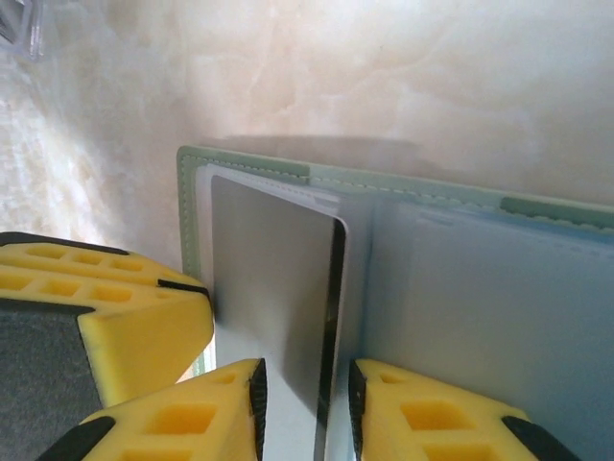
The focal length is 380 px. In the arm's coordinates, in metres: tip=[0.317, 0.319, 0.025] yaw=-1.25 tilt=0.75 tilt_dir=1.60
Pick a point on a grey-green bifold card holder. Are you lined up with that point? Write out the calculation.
Grey-green bifold card holder: pixel (474, 288)
Spot straight below the gripper: (331, 361)
Error right in the image ~ 0.033 m
Error up in the image ~ 0.030 m
Image right, in the arm's axes = (cos(yaw), sin(yaw)) = (cos(-1.25), sin(-1.25)) = (0.315, -0.949)
Image up, in the arm's axes = (-sin(yaw), cos(yaw)) = (0.949, 0.315)
Move = error right * image right + error up * image up = 0.033 * (0.315, -0.949) + 0.030 * (0.949, 0.315) = (0.039, -0.022) m
Target = tip + move = (0.317, 0.319) + (0.039, -0.022) = (0.356, 0.297) m
Distance to move = sqrt(0.039**2 + (-0.022)**2) = 0.045 m
Lined up (within 0.02 m)? 0.045 >= 0.02, so no
